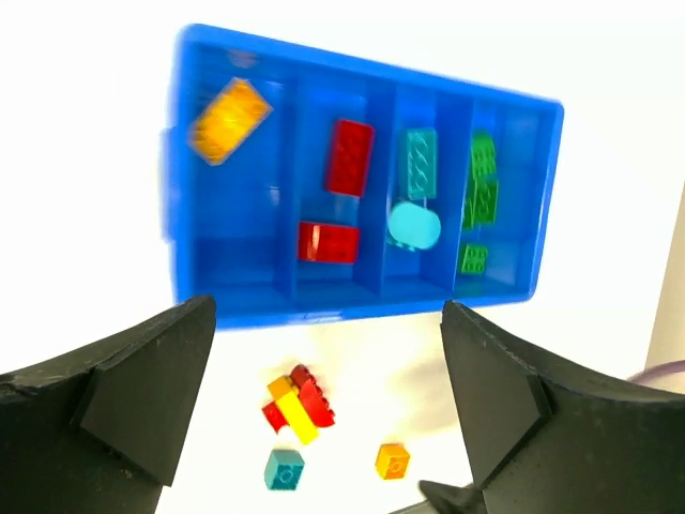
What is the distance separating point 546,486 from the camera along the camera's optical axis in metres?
0.075

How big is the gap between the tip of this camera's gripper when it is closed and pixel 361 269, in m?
0.257

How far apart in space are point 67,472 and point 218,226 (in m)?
0.300

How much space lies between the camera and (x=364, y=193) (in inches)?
15.64

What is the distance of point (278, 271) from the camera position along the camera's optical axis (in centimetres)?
37.3

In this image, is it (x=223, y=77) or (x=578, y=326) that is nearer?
(x=223, y=77)

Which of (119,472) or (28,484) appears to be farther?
(119,472)

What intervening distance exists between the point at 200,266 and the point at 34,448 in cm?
30.5

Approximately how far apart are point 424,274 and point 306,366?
0.157 meters

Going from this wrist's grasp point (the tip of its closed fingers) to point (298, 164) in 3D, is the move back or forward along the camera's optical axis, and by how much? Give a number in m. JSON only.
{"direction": "forward", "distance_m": 0.187}

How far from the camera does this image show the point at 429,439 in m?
0.529

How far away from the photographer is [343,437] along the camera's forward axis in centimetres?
47.0

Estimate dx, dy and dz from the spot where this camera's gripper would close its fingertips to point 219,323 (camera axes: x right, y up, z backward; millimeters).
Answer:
(-81, -28, -149)

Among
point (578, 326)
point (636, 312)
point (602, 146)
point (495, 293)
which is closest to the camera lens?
point (495, 293)

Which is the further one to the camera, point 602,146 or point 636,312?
point 636,312

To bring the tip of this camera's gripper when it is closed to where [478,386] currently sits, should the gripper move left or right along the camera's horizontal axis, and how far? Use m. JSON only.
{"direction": "right", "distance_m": 0.041}

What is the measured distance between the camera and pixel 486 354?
103 millimetres

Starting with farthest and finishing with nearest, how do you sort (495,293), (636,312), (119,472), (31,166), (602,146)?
(636,312), (602,146), (495,293), (31,166), (119,472)

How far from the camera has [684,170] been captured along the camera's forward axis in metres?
0.645

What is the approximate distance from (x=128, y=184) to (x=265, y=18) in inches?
6.95

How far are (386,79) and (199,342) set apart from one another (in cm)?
25.6

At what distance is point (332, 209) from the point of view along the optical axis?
0.400m

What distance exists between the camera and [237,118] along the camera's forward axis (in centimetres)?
32.9

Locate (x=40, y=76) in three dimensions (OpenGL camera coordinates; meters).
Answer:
(-0.212, 0.129, -0.291)

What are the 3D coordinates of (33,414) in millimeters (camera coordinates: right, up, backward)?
(-47, -24, -64)

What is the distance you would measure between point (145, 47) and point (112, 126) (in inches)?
2.54

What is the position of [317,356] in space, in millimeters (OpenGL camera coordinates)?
(-26, -98, -433)
